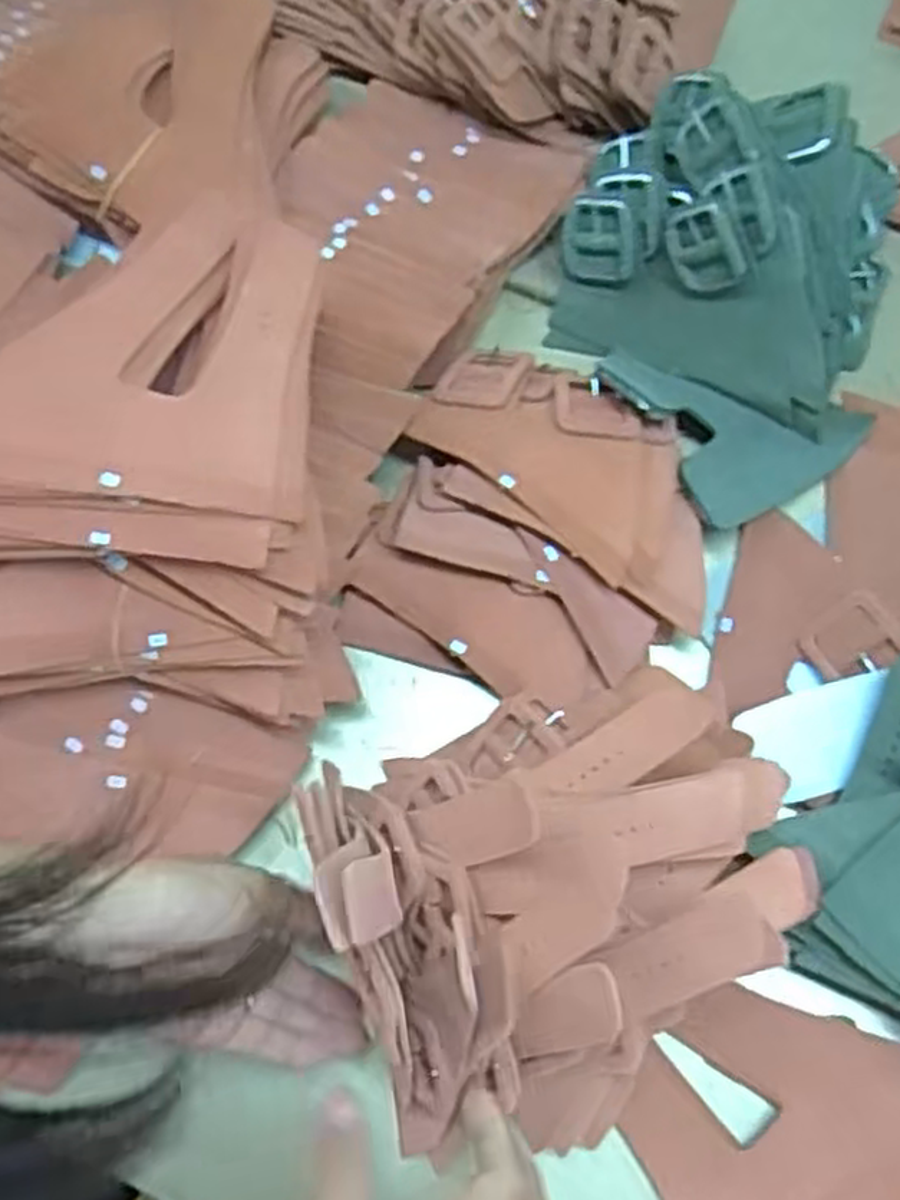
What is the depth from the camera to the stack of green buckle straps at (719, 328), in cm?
56.5
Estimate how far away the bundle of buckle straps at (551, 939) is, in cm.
46.1
